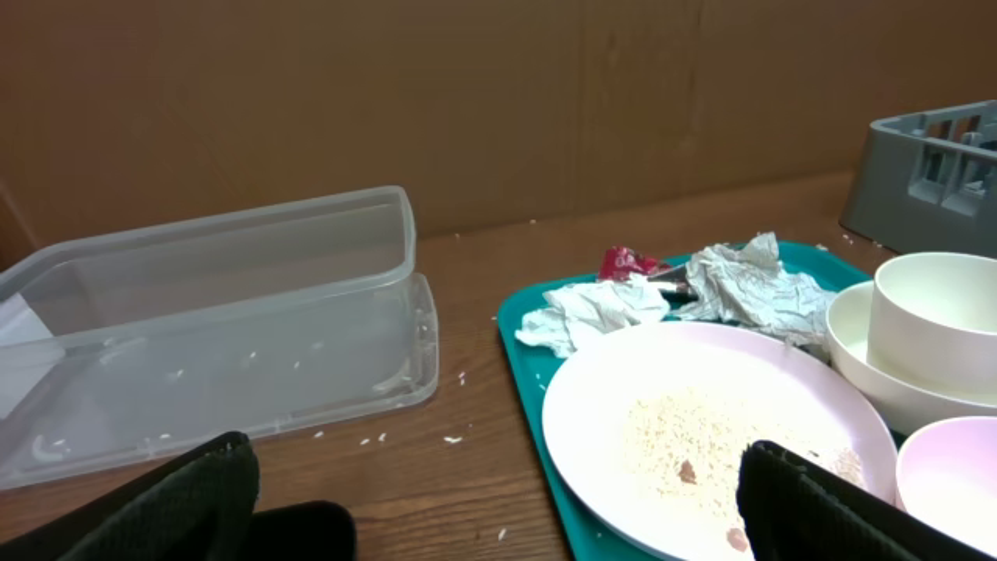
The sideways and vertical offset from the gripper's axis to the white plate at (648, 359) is 4 inches right and 5 inches down.
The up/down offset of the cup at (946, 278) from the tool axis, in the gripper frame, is 2 inches down.
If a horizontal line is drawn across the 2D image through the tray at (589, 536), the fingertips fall above it.
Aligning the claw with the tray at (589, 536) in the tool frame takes 2 inches right and 6 inches down.
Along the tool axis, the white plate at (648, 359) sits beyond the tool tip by 9 inches.
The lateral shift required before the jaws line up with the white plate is 4 inches right.
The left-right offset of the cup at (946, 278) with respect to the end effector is 10 inches right.
